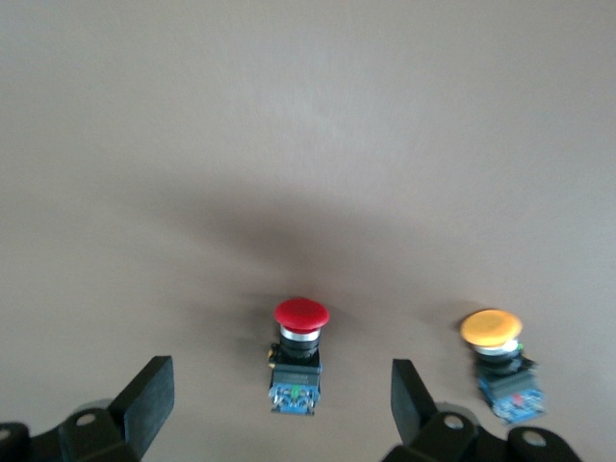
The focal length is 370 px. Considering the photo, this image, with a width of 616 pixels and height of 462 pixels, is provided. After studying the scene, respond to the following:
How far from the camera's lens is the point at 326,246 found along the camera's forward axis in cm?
27.3

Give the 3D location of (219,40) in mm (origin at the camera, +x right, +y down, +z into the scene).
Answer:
(-60, -127, 246)

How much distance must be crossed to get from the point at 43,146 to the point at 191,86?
0.368 feet

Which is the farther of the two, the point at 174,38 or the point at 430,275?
the point at 430,275

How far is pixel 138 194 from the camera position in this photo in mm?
264

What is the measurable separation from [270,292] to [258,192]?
0.075m

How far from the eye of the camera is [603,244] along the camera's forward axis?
0.276 m

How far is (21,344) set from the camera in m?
0.283

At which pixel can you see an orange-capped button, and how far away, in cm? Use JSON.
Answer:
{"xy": [491, 329], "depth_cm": 26.5}

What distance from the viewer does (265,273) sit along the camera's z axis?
277 millimetres

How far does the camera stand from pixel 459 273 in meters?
0.279

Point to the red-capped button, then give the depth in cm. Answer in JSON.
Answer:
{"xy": [300, 313], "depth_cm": 26.4}

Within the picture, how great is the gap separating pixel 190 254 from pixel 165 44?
0.144m

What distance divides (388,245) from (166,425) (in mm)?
228

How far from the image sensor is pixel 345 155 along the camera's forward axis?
26.1 cm

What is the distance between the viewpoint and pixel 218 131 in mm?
257

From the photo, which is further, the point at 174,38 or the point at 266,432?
the point at 266,432

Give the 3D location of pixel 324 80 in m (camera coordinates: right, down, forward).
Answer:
(0.010, -0.103, 0.252)

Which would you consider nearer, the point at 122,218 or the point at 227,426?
the point at 122,218
